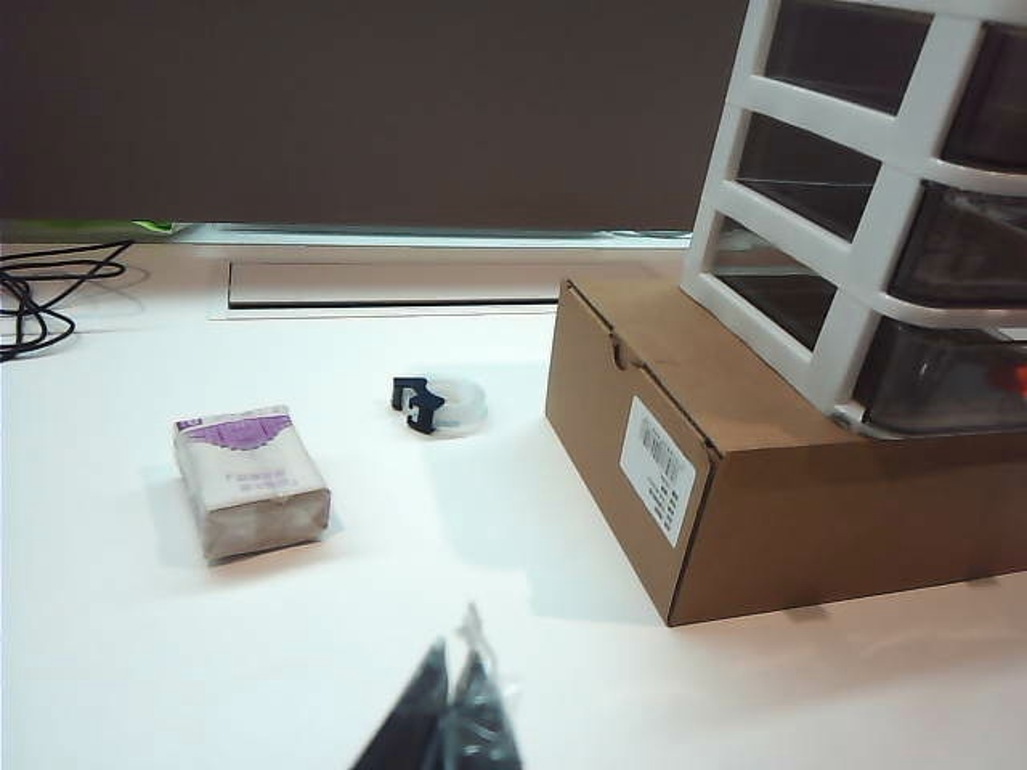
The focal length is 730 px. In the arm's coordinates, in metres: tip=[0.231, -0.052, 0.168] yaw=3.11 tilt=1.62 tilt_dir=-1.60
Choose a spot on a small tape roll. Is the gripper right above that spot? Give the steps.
Small tape roll: pixel (442, 403)
Spot straight below the gripper: below the image
Offset right in the image ≈ -0.033 m
Offset up in the image ≈ 0.310 m
Image right, in the arm's axes = (cos(yaw), sin(yaw)) = (cos(3.11), sin(3.11)) = (-1.000, 0.032)
Image up, in the arm's axes = (-sin(yaw), cos(yaw)) = (-0.032, -1.000)
Move = offset right × image right + offset up × image up = -0.033 × (-1.000, 0.032) + 0.310 × (-0.032, -1.000) = (0.023, -0.311) m
New position = tip + move = (0.231, -0.052) + (0.023, -0.311) = (0.254, -0.363) m
Length of the move = √(0.023² + (-0.311)²) = 0.312 m
Lined up (within 0.02 m)? 0.312 ≥ 0.02, so no
